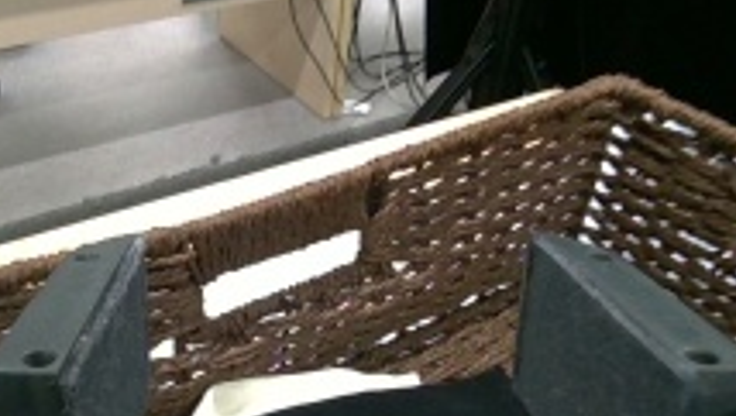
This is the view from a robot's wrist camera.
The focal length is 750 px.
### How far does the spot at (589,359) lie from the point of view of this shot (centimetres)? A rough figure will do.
9

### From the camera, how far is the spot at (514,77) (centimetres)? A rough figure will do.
165

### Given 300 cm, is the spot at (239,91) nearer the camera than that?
Yes.

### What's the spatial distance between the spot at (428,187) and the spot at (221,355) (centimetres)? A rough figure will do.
12

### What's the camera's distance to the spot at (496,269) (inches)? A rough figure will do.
16

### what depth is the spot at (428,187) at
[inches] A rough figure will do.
13

